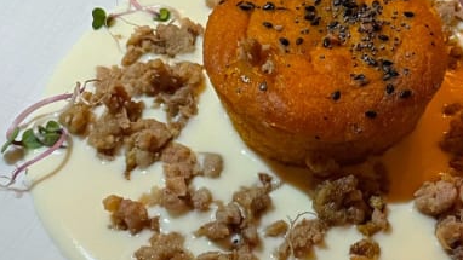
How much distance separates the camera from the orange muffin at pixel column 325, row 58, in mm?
approximately 371 mm

